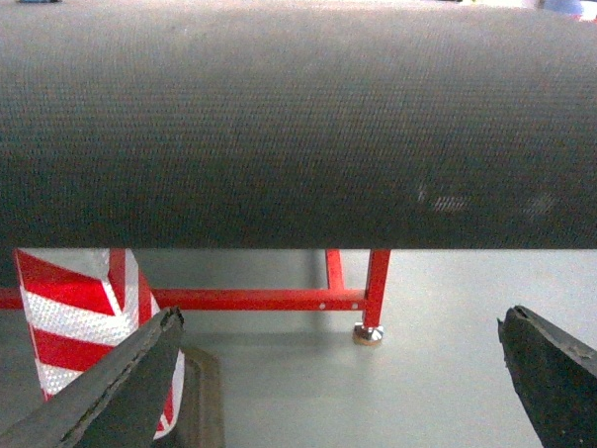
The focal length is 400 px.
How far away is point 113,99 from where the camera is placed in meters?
0.144

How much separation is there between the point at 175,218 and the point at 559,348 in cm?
12.4

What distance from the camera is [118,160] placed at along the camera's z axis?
0.459 feet

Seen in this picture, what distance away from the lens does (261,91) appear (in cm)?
14.7

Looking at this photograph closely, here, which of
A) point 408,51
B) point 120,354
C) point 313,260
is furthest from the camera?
point 313,260

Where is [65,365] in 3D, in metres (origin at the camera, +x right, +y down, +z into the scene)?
(-0.361, 0.220, 0.613)

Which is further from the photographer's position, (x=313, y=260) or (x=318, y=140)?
(x=313, y=260)

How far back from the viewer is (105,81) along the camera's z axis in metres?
0.147

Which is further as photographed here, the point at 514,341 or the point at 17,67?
the point at 17,67

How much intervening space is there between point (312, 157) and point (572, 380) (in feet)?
0.321

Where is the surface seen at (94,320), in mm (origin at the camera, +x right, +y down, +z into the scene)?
(-306, 146, 594)

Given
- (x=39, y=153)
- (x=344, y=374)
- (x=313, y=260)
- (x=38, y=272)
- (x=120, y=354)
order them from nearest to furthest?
(x=120, y=354) < (x=39, y=153) < (x=38, y=272) < (x=344, y=374) < (x=313, y=260)

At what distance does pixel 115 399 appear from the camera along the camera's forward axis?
7.0cm

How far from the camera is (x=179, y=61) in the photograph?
0.156 meters

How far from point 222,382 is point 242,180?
0.867 meters

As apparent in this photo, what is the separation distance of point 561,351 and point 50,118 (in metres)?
0.168

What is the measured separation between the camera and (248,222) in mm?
151

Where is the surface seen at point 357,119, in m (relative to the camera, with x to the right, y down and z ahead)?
(0.021, -0.038, 0.143)

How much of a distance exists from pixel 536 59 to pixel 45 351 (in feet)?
2.293

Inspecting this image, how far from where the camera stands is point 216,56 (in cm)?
16.0

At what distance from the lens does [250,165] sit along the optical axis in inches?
5.57

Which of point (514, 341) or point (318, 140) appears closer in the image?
point (514, 341)

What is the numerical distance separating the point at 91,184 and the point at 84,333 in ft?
1.808
